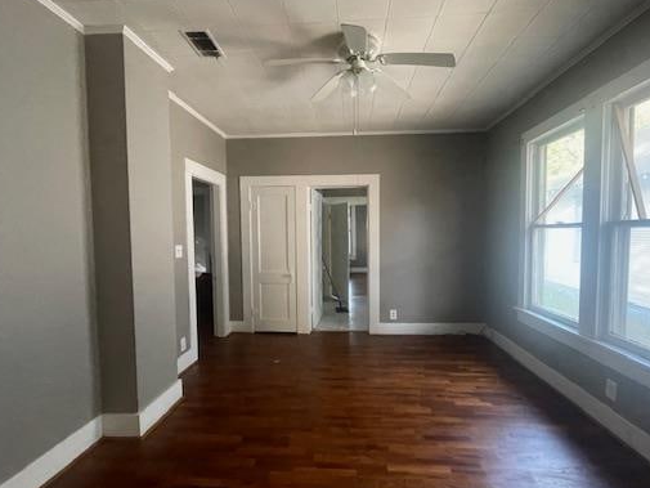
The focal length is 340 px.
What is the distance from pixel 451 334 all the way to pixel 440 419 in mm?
2092

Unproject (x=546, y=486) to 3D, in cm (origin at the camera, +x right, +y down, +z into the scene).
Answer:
(114, 125, 168)

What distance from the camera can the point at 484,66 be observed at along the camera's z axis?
104 inches

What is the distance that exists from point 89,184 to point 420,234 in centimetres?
344

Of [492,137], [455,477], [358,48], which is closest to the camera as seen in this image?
[455,477]

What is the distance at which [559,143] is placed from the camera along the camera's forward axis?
2920 mm

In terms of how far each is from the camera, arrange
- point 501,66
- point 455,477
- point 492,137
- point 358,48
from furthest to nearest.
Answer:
point 492,137, point 501,66, point 358,48, point 455,477

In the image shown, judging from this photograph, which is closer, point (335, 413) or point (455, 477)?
point (455, 477)

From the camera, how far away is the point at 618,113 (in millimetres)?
2167

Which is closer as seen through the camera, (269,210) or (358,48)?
(358,48)

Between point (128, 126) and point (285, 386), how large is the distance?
7.44 feet

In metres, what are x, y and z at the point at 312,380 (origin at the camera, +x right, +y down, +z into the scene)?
(-0.11, 1.22, 2.98)

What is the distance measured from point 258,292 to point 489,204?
3.13 m

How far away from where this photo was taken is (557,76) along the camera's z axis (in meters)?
2.73

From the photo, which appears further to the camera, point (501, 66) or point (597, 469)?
point (501, 66)

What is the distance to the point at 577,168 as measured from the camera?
2.67 meters

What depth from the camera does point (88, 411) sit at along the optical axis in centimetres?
208

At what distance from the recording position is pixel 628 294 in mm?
2148

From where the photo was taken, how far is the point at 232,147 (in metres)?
4.41

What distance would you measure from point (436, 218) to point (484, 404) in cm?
236

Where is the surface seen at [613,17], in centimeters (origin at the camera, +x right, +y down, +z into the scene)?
(174, -136, 203)

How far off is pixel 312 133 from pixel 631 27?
3.02 m

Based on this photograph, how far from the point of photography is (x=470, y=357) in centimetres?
346
